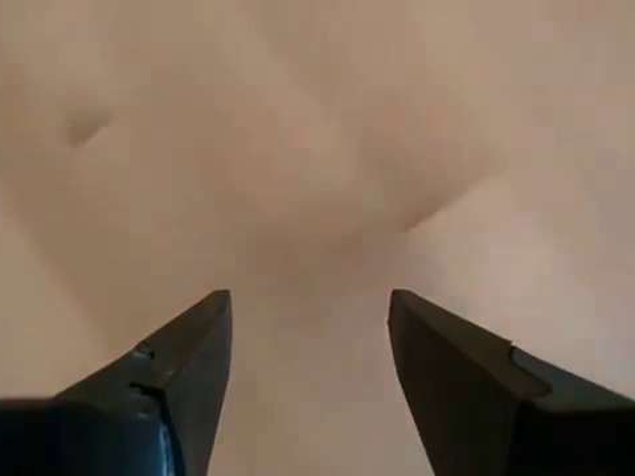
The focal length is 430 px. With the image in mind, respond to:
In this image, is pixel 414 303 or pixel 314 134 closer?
pixel 414 303

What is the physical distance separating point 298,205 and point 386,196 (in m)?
0.037

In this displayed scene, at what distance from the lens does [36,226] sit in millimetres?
195

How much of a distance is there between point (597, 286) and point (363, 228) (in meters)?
0.093

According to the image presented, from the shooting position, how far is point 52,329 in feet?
0.660

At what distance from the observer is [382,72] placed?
174 mm

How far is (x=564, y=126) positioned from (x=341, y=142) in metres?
0.084

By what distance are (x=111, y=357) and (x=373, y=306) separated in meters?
0.128

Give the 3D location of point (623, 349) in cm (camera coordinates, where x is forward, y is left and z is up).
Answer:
(18.1, -12.0, -4.4)

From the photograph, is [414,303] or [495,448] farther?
[414,303]

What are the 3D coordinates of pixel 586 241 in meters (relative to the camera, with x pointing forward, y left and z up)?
(0.176, -0.104, -0.001)

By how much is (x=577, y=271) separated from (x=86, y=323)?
0.216 m

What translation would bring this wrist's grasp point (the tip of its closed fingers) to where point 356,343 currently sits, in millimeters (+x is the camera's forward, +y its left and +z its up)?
(79, -16, -27)

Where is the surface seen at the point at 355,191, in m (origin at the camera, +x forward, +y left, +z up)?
(0.181, -0.015, 0.019)

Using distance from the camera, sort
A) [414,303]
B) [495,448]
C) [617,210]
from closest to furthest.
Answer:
[495,448] → [414,303] → [617,210]

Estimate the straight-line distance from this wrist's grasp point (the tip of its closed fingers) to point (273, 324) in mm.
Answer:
86

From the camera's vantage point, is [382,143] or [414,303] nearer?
[414,303]

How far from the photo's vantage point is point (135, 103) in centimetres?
18.3

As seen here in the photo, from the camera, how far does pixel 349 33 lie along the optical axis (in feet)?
0.567

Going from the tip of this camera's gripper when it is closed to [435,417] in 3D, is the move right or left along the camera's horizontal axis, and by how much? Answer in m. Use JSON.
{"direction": "right", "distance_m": 0.024}

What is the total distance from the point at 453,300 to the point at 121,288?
14.9cm

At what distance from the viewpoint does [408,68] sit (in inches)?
6.81

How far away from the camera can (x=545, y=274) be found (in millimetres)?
179

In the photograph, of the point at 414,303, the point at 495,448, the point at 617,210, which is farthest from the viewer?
the point at 617,210

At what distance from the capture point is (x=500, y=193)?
0.177 m

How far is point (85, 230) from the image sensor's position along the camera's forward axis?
0.633ft

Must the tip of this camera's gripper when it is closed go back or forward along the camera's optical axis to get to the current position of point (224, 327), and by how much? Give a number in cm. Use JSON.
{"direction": "back", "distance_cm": 2.0}
